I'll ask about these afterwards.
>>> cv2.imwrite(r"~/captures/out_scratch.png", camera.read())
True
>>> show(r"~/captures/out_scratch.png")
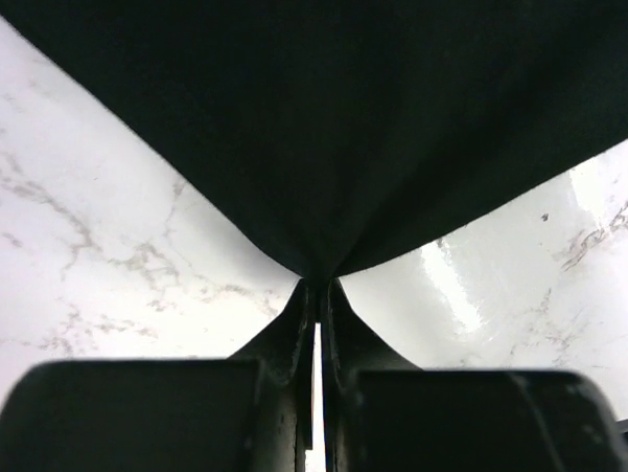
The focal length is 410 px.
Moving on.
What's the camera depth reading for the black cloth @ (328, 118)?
About 4.5 inches
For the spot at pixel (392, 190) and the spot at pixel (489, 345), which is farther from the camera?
The spot at pixel (489, 345)
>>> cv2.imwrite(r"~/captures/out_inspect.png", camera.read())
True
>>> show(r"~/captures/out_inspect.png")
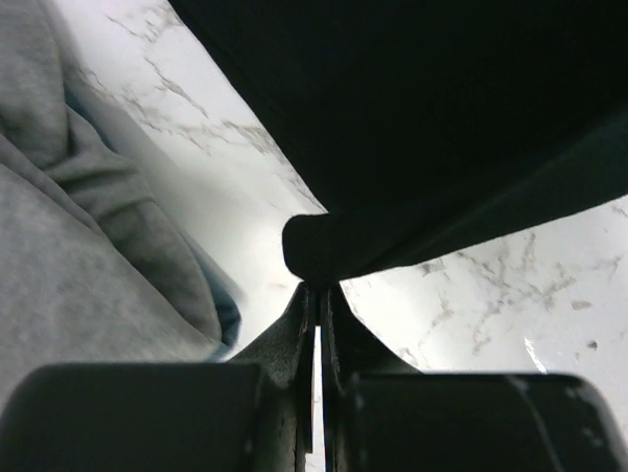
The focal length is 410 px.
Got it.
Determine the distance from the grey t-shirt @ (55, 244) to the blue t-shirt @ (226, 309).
About 4.1 inches
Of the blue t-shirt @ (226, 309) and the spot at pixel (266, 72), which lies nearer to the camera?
The spot at pixel (266, 72)
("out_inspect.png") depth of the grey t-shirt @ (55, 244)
About 6.8 inches
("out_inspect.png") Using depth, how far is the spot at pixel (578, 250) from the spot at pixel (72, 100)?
About 10.8 inches
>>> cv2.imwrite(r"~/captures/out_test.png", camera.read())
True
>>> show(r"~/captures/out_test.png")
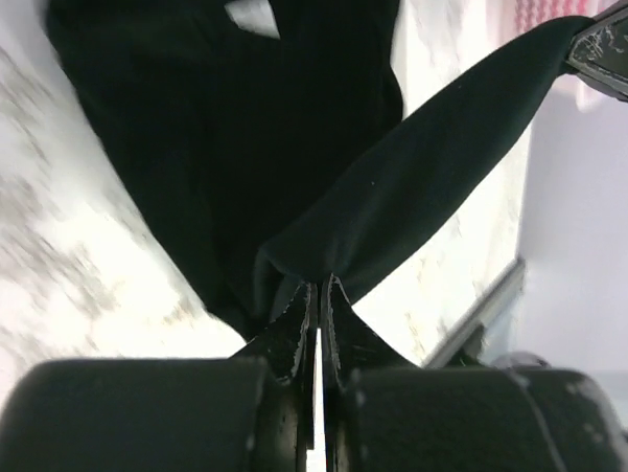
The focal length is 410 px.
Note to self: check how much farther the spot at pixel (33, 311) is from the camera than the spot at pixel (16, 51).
About 1.2 inches
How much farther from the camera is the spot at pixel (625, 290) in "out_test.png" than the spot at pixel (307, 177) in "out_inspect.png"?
20.0 inches
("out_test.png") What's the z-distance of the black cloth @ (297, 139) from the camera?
About 11.8 inches
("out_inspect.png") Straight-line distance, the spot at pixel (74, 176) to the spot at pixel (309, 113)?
About 4.4 inches
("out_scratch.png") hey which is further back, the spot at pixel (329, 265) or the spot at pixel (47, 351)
The spot at pixel (47, 351)
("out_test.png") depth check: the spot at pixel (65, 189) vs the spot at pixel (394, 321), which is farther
The spot at pixel (394, 321)
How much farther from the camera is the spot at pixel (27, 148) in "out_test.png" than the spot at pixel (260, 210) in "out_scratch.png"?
2.1 inches
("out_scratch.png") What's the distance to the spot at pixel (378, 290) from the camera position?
About 6.3 inches
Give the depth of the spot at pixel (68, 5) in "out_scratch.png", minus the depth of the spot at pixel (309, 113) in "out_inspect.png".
-3.9 inches
